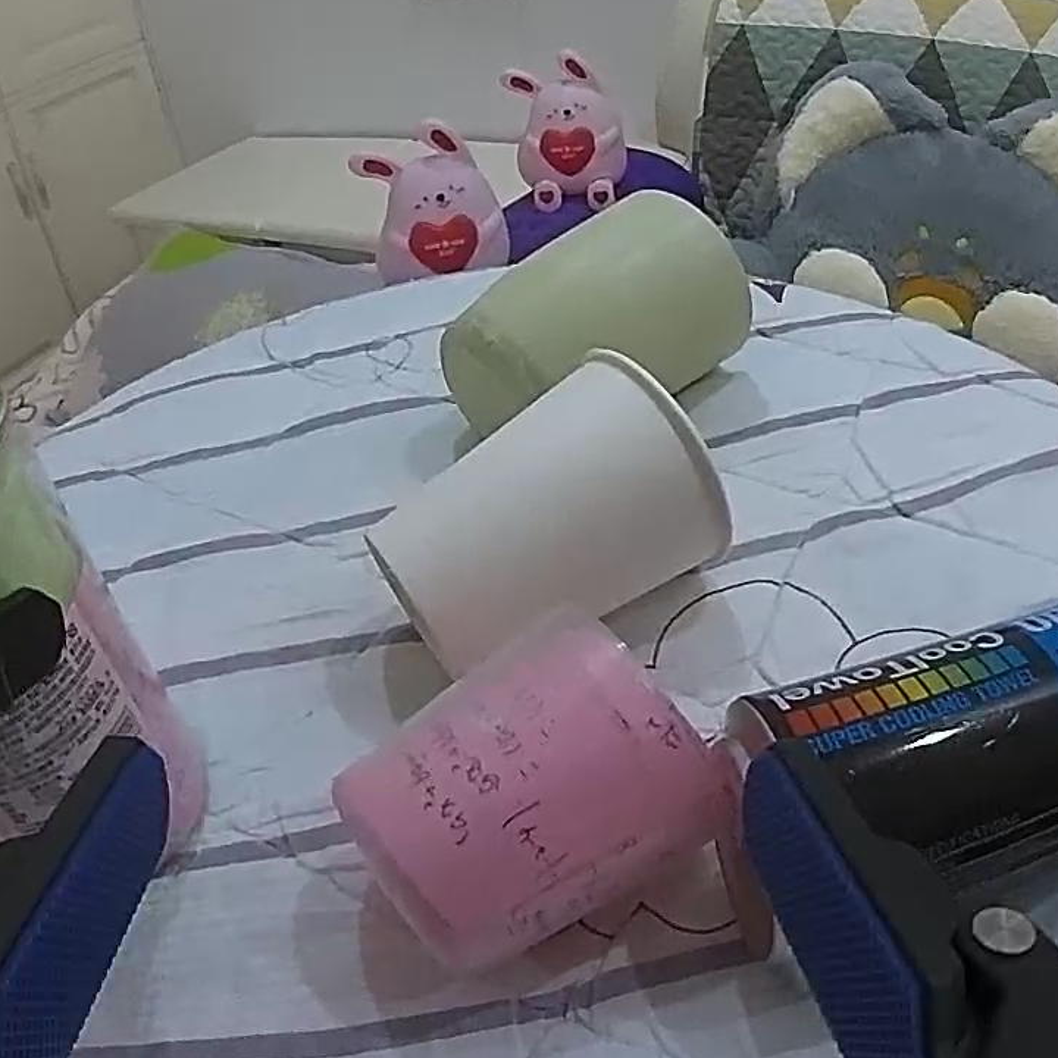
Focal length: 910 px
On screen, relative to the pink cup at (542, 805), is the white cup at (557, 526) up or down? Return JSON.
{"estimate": "up"}
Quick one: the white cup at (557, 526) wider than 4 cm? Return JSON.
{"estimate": true}
